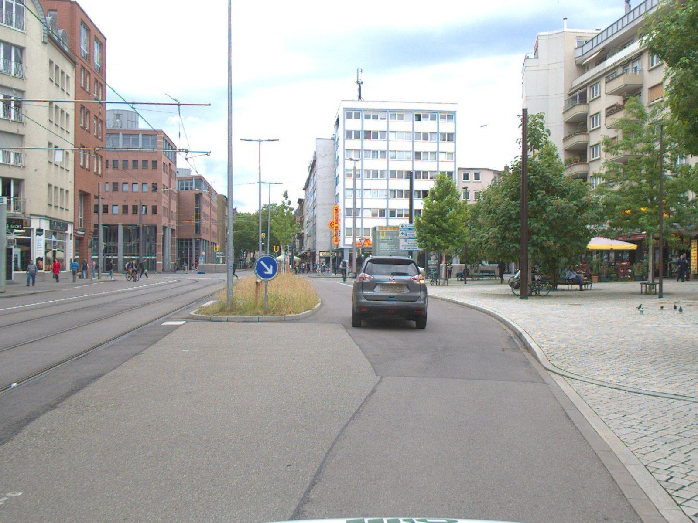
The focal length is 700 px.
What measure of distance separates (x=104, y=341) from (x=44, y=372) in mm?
3831

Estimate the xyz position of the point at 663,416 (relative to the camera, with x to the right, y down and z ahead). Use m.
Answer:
(3.23, 1.52, 7.16)

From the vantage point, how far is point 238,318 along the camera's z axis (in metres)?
18.0

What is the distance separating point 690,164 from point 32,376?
428 inches

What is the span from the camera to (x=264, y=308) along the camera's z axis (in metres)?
19.3

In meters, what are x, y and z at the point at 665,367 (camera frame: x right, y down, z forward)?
(4.59, 1.46, 10.13)

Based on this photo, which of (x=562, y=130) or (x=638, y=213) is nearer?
(x=638, y=213)

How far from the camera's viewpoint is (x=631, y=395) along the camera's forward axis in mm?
8390

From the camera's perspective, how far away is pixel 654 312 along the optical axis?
21.8m

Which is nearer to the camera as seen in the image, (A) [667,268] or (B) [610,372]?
(B) [610,372]

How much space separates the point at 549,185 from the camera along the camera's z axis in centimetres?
3160

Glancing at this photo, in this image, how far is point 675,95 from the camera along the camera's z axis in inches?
471

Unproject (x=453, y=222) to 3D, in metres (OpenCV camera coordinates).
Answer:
(7.40, -2.64, 49.63)

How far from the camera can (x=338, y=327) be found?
1697 centimetres

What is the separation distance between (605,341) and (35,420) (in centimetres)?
1012

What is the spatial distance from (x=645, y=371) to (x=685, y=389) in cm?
139

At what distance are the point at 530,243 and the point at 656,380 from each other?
2250 cm

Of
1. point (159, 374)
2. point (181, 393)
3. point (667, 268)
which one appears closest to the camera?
point (181, 393)

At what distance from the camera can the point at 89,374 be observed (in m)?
9.54

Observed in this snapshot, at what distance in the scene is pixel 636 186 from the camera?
32783 millimetres

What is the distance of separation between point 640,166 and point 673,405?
28.9 m

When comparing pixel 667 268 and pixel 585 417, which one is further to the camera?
pixel 667 268

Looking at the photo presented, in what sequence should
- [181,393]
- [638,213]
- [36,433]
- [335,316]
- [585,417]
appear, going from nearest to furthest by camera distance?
[36,433] → [585,417] → [181,393] → [335,316] → [638,213]
